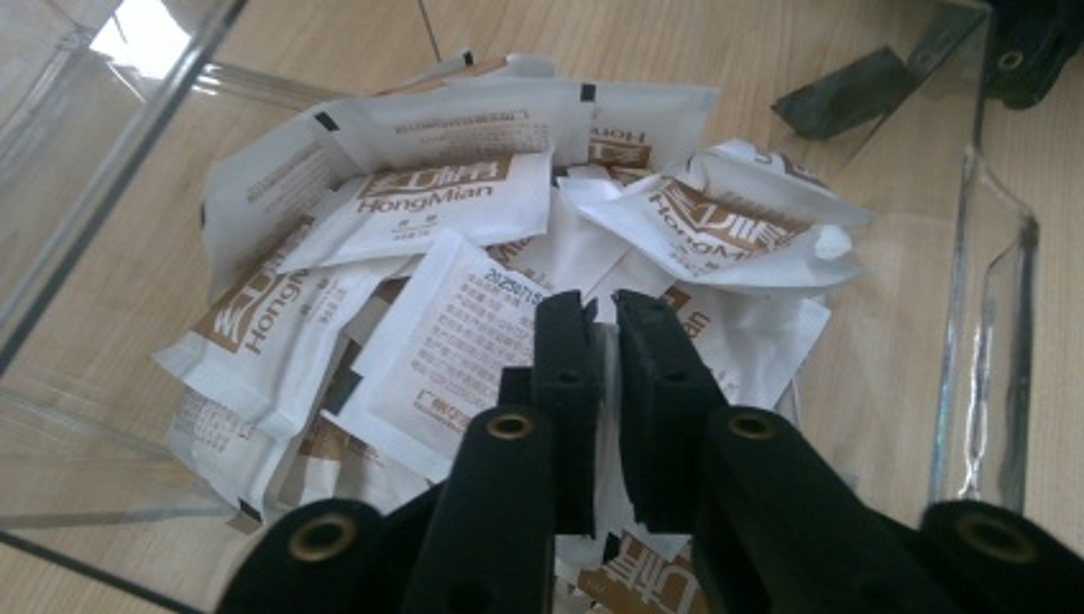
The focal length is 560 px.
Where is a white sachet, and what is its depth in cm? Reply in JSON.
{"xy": [484, 198], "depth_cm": 14.3}
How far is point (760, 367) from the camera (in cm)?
12.3
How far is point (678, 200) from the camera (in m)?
0.138
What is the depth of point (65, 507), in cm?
18.0
